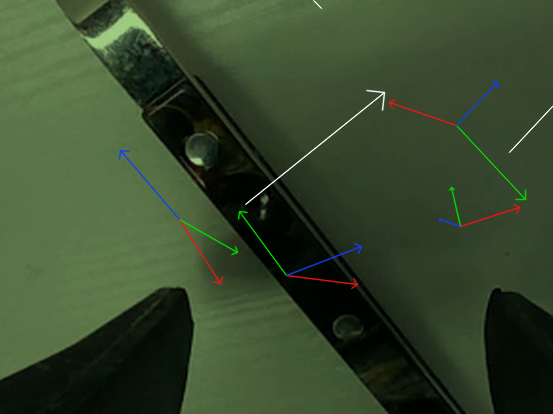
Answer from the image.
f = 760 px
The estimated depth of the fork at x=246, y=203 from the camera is fourteen centimetres.
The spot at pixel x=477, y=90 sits fourteen centimetres from the camera.
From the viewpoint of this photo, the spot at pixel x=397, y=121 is fourteen centimetres away.
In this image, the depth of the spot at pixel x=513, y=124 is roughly fourteen centimetres.
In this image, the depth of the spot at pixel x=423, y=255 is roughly fifteen centimetres.
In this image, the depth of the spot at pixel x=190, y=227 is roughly sixteen centimetres.
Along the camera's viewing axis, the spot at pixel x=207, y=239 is sixteen centimetres out.
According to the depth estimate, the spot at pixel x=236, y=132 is fourteen centimetres from the camera.
